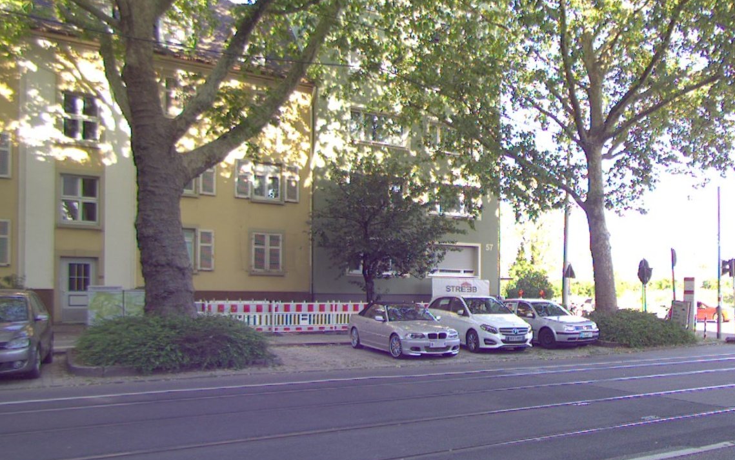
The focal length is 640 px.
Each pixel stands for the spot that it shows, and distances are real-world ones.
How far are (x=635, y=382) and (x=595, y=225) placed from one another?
43.0 feet

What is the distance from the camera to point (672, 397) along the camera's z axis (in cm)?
803

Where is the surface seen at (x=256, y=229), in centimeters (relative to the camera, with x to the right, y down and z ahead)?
(-454, 2, 2800)

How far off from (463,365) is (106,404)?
6.59 metres

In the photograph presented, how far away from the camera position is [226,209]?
27.6 metres

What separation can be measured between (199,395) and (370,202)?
19100mm

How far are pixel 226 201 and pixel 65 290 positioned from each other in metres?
6.62

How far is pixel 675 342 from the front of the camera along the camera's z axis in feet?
62.5

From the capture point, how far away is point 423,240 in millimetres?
30631

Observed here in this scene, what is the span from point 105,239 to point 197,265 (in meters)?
3.35

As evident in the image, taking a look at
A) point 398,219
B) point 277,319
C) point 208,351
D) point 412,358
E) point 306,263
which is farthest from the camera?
point 306,263

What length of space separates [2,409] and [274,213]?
2032cm

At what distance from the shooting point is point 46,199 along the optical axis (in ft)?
81.7

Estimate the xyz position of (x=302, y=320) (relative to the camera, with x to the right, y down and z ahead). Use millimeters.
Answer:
(-2102, 2937, 21865)

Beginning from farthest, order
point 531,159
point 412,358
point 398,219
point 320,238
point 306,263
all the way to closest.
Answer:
1. point 306,263
2. point 320,238
3. point 398,219
4. point 531,159
5. point 412,358

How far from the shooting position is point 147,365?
1319 cm

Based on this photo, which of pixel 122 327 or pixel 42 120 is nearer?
pixel 122 327

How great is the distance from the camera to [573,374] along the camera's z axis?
1071cm

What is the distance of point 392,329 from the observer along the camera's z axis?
1608 cm

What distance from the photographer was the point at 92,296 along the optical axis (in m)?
16.7

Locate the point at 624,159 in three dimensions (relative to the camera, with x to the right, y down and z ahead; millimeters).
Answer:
(10156, -2748, 24231)

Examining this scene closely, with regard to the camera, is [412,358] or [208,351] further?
[412,358]

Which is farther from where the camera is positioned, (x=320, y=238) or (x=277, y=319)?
(x=320, y=238)
